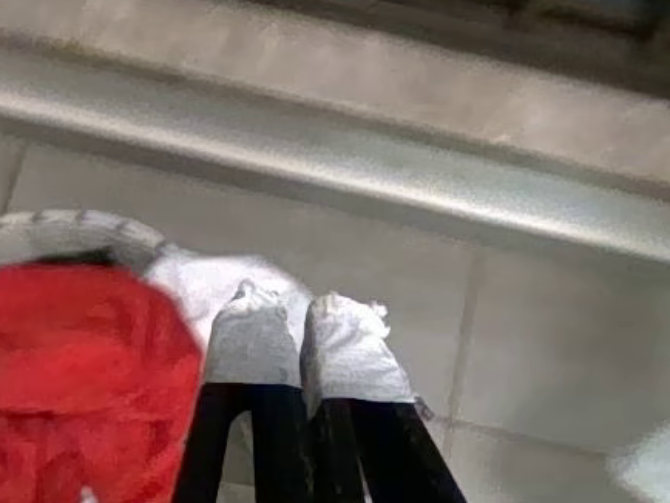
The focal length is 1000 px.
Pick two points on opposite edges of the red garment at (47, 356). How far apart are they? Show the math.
Physical span ≈ 21.0 cm
Endpoints: (17, 267), (97, 501)
Apparent span = √((97 − 17)² + (501 − 267)²) = 247 px
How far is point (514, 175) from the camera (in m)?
1.12
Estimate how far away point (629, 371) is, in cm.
124.9
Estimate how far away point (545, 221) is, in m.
1.21
